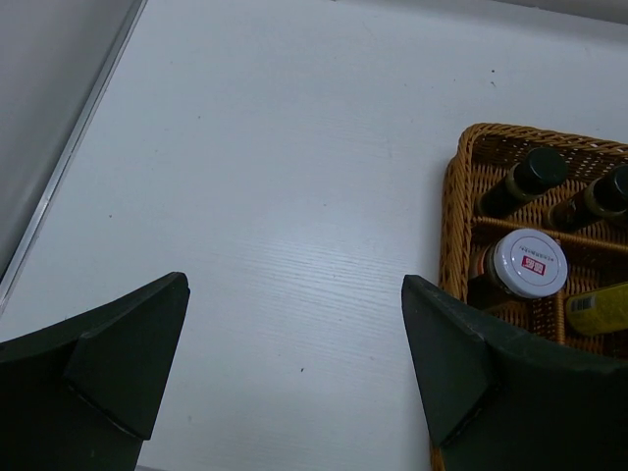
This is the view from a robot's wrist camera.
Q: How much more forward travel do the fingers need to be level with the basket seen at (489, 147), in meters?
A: ~0.287 meters
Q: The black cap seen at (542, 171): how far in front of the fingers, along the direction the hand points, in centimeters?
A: ~19.0 centimeters
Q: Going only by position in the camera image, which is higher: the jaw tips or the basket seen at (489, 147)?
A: the basket seen at (489, 147)
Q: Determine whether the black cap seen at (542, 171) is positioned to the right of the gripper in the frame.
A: yes
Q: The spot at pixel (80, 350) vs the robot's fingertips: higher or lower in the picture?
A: lower
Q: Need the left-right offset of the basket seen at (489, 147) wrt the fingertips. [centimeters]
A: right 21.7 centimeters
